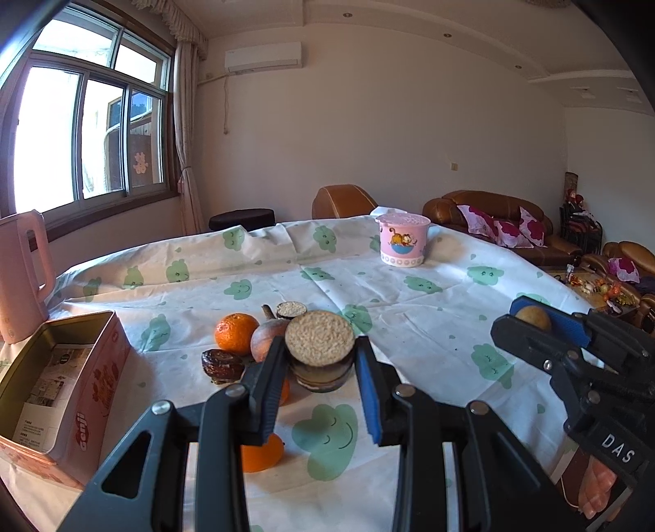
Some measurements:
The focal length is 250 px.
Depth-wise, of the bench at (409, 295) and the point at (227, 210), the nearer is the bench at (409, 295).
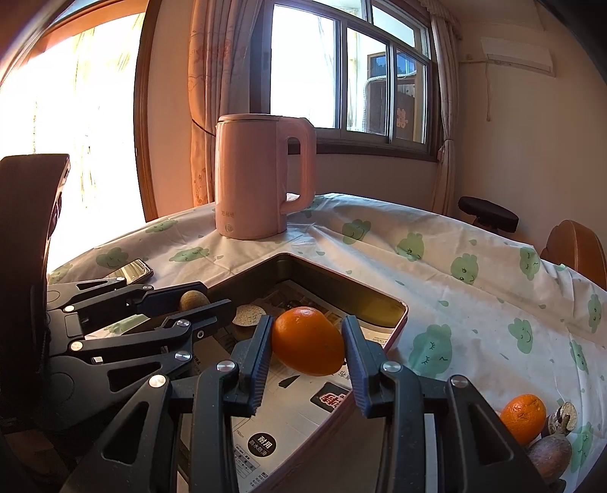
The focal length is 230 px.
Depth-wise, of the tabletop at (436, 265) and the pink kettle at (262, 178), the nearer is the tabletop.
